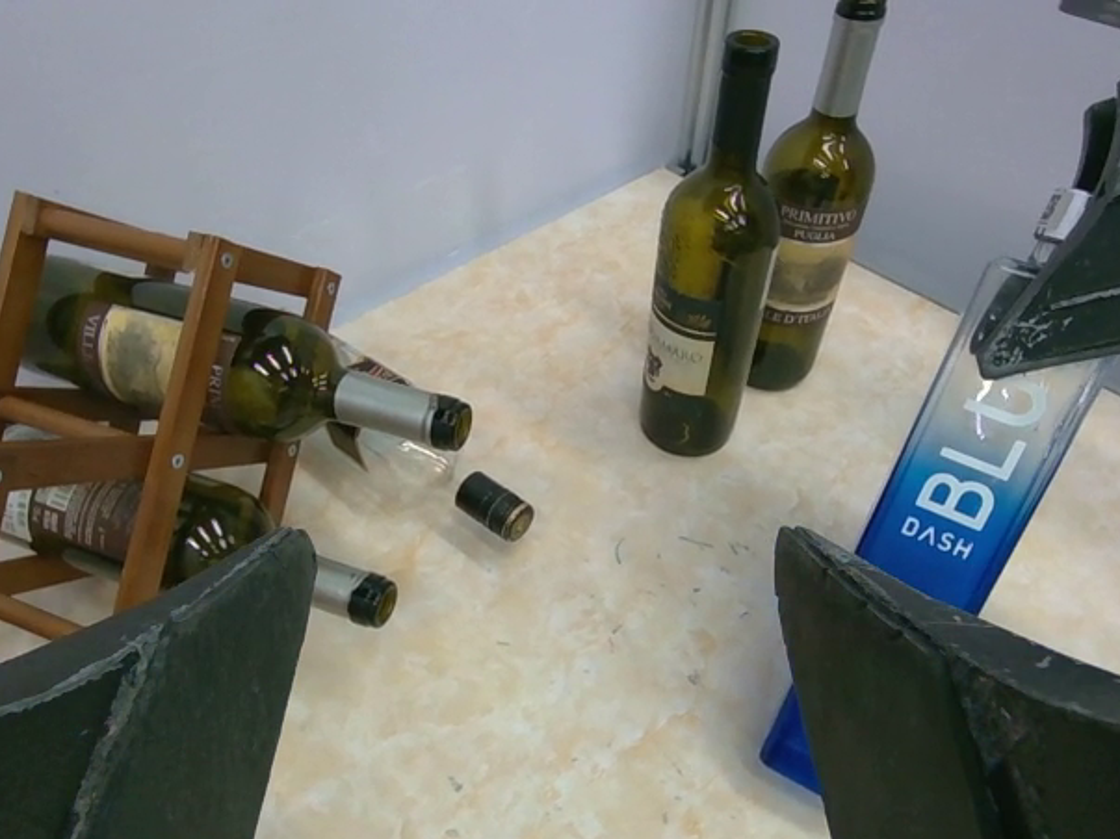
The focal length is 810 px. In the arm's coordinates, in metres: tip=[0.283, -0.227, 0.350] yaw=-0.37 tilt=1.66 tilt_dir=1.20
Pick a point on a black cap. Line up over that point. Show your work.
Black cap: pixel (485, 500)
Going straight down, the gripper lands: below the image
Error right in the image ≈ -0.045 m
Error up in the image ≈ 0.258 m
Image right, in the arm's axes = (cos(yaw), sin(yaw)) = (cos(-0.37), sin(-0.37)) = (0.932, -0.362)
Image up, in the arm's axes = (-sin(yaw), cos(yaw)) = (0.362, 0.932)
Move = error right * image right + error up * image up = -0.045 * (0.932, -0.362) + 0.258 * (0.362, 0.932) = (0.051, 0.257) m
Target = tip + move = (0.283, -0.227) + (0.051, 0.257) = (0.334, 0.030) m
Length of the move = sqrt(0.051^2 + 0.257^2) = 0.262 m
Lined up to begin with (within 0.02 m)? 0.262 >= 0.02, so no
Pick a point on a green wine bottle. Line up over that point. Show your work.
Green wine bottle: pixel (283, 388)
Going straight down, the gripper lands: below the image
Error right in the image ≈ -0.144 m
Error up in the image ≈ 0.236 m
Image right, in the arm's axes = (cos(yaw), sin(yaw)) = (cos(-0.37), sin(-0.37)) = (0.932, -0.362)
Image up, in the arm's axes = (-sin(yaw), cos(yaw)) = (0.362, 0.932)
Move = error right * image right + error up * image up = -0.144 * (0.932, -0.362) + 0.236 * (0.362, 0.932) = (-0.049, 0.272) m
Target = tip + move = (0.283, -0.227) + (-0.049, 0.272) = (0.234, 0.045) m
Length of the move = sqrt((-0.049)^2 + 0.272^2) = 0.276 m
Lined up to begin with (within 0.02 m)? 0.276 >= 0.02, so no
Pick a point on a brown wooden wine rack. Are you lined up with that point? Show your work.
Brown wooden wine rack: pixel (43, 223)
Going straight down, the gripper lands: below the image
Error right in the image ≈ -0.268 m
Error up in the image ≈ 0.289 m
Image right, in the arm's axes = (cos(yaw), sin(yaw)) = (cos(-0.37), sin(-0.37)) = (0.932, -0.362)
Image up, in the arm's axes = (-sin(yaw), cos(yaw)) = (0.362, 0.932)
Move = error right * image right + error up * image up = -0.268 * (0.932, -0.362) + 0.289 * (0.362, 0.932) = (-0.145, 0.366) m
Target = tip + move = (0.283, -0.227) + (-0.145, 0.366) = (0.138, 0.139) m
Length of the move = sqrt((-0.145)^2 + 0.366^2) = 0.394 m
Lined up (within 0.02 m)? 0.394 >= 0.02, so no
